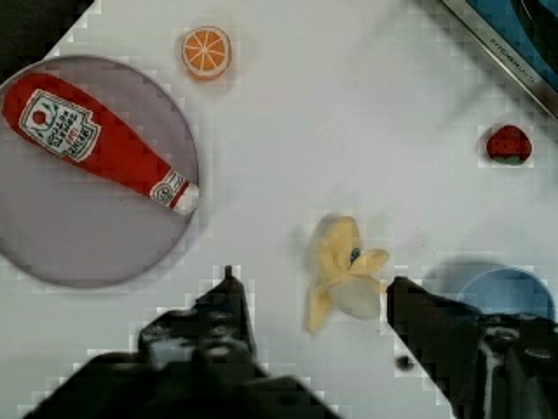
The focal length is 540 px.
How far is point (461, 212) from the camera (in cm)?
61.5
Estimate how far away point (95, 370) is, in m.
0.10
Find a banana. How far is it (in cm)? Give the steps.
Position in the image: (340, 269)
Opposite edges: (345, 312), (353, 218)
Size in the image = sqrt((353 - 345)^2 + (312 - 218)^2) = 94 px
Real size ≈ 10.6 cm
Depth = focal length * real size / size in the image = 540 * 10.6 / 94 = 60.9 cm
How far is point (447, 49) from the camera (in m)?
0.62
